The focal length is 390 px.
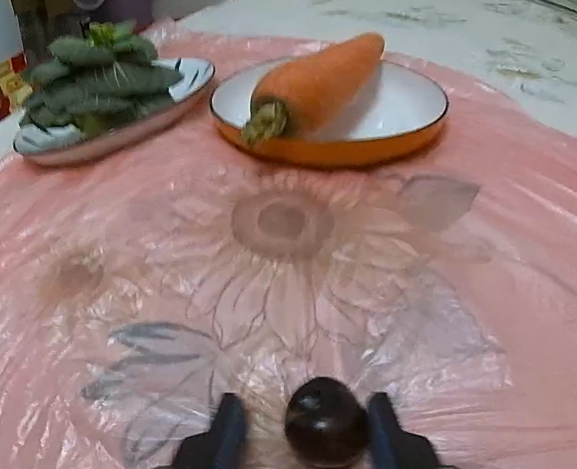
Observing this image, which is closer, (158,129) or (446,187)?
(446,187)

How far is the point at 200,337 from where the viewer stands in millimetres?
144

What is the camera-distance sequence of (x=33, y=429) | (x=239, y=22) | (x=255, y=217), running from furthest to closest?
1. (x=239, y=22)
2. (x=255, y=217)
3. (x=33, y=429)

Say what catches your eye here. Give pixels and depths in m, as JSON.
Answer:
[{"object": "plum", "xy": [327, 431], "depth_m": 0.099}, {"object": "orange-rimmed plate", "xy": [417, 98], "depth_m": 0.264}, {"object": "carrot", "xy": [316, 79], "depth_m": 0.226}]

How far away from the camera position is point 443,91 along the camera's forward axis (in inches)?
10.50

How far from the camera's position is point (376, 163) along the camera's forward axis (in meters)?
0.22

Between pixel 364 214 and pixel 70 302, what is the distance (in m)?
0.15

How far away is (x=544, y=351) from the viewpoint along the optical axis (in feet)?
0.41

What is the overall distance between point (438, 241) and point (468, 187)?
0.179ft

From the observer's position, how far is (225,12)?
2.091ft

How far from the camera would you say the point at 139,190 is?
0.713ft

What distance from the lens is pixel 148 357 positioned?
0.14m

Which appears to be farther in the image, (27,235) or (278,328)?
(27,235)

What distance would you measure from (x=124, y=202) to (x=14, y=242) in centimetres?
7.6

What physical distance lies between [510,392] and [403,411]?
42mm

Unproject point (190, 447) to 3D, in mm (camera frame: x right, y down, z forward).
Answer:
(-25, 52, 84)

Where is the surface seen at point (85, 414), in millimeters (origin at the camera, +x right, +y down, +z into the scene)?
(-79, 65, 121)

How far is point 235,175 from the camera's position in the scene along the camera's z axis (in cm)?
22.1
